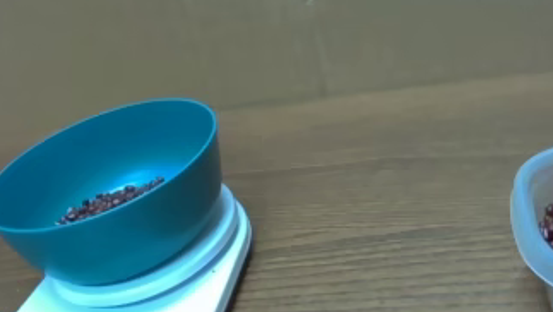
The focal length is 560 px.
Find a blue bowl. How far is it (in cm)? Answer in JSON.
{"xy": [148, 141], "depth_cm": 46.6}
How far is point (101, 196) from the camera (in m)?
0.45
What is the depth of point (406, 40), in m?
0.60
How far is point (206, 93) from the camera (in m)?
0.69
